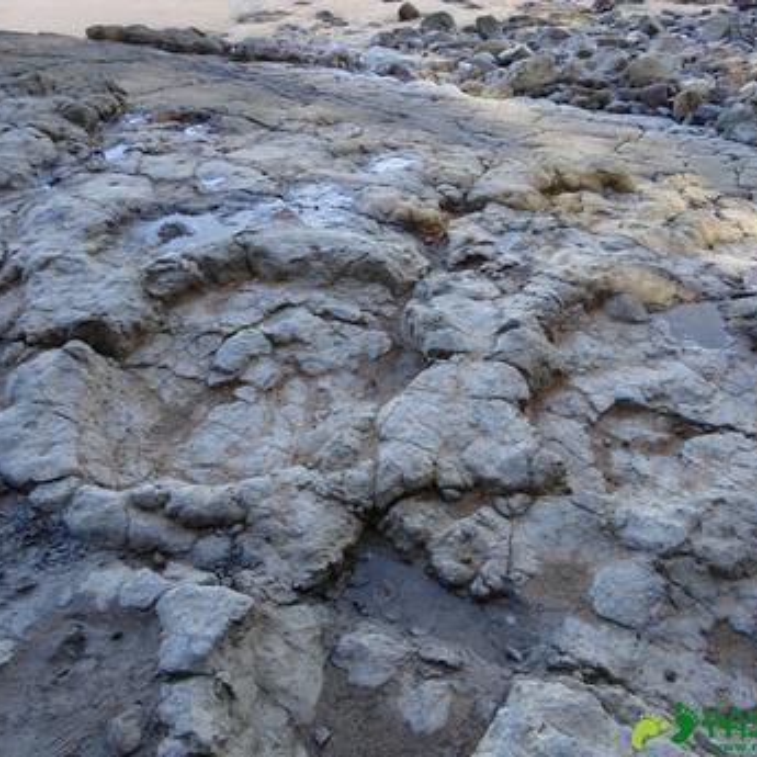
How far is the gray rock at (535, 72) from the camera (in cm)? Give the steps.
Edges: (505, 86), (557, 63)
True span ≈ 36.4 cm
Span in pixels = √((557 − 505)² + (86 − 63)²) = 57 px
Focal length ≈ 890 px
Distance = focal length × true span ÷ span in pixels = 890 × 36.4 ÷ 57 = 568.4 cm
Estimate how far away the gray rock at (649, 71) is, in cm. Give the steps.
Edges: (623, 75), (675, 68)
True span ≈ 32.6 cm
Span in pixels = √((675 − 623)² + (75 − 68)²) = 52 px
Distance = focal length × true span ÷ span in pixels = 890 × 32.6 ÷ 52 = 558.0 cm
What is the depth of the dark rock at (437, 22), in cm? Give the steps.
Edges: (421, 21), (455, 23)
True span ≈ 32.6 cm
Span in pixels = √((455 − 421)² + (23 − 21)²) = 34 px
Distance = focal length × true span ÷ span in pixels = 890 × 32.6 ÷ 34 = 853.4 cm
